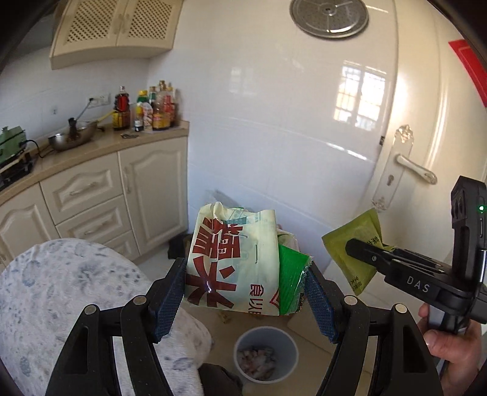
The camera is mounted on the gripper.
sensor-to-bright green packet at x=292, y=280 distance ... 109 millimeters.
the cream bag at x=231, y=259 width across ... 58 millimeters.
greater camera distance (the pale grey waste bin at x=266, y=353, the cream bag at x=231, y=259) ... The pale grey waste bin.
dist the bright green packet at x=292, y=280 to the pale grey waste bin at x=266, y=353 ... 846 millimeters.
